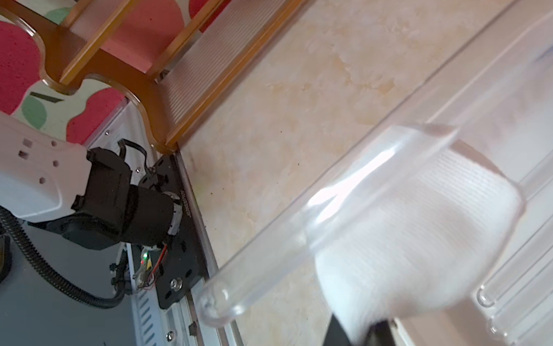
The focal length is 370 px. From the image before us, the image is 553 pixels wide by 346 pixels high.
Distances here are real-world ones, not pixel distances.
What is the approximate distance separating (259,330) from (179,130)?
0.289 m

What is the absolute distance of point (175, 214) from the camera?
1.707 ft

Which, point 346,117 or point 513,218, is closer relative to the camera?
point 513,218

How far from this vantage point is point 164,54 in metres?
0.675

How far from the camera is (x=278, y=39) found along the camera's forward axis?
0.523 metres

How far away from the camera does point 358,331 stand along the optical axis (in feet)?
0.276

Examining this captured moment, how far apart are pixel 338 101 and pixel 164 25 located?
40.9cm

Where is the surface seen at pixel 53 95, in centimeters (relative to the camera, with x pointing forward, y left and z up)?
(71.5, 37.0, 13.0)

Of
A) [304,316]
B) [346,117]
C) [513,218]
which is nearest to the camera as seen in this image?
[513,218]

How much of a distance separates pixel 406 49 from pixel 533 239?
0.218 metres

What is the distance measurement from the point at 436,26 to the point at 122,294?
19.23 inches

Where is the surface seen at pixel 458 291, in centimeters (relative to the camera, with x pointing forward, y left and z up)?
(8.5, -4.4, -2.6)

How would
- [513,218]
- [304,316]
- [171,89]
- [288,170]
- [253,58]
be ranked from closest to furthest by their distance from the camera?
[513,218]
[304,316]
[288,170]
[253,58]
[171,89]

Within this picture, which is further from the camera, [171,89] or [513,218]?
[171,89]

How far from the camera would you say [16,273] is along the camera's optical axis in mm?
779

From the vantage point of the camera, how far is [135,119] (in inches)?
27.36

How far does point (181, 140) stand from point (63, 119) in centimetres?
28.6

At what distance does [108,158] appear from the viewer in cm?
45.1

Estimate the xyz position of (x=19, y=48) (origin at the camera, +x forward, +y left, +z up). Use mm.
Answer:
(642, 383, 185)

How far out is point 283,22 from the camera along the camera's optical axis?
511mm

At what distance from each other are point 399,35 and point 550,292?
27.3 cm

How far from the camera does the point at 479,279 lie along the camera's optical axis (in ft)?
0.281

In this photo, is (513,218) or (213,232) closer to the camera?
(513,218)
